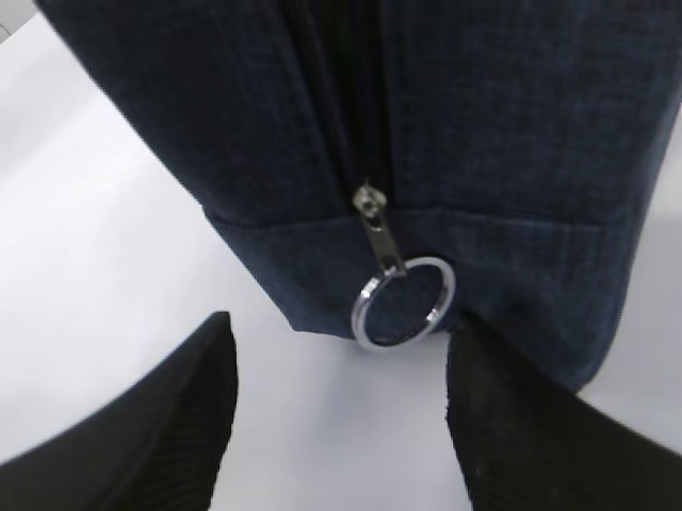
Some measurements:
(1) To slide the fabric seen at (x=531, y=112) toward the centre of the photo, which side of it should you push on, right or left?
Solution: right
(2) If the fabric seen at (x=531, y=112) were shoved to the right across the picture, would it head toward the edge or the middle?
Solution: the edge
